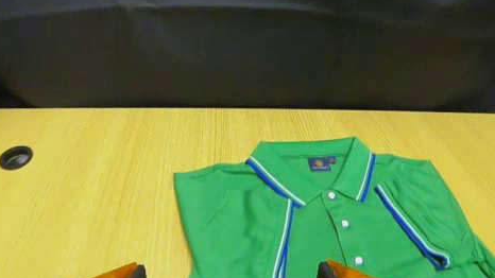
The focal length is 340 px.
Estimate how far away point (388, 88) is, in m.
0.55
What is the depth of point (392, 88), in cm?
54.6
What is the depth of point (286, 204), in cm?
36.3
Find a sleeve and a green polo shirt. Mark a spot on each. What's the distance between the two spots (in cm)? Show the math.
Sleeve: pixel (237, 219), depth: about 34.2 cm
Green polo shirt: pixel (322, 201), depth: about 36.8 cm
Offset across the image: about 9.7 cm
Depth offset = 36.8 - 34.2 = 2.6 cm
Straight-line distance = sqrt(offset across the image^2 + depth offset^2) = sqrt(9.7^2 + 2.6^2) = 10.0 cm
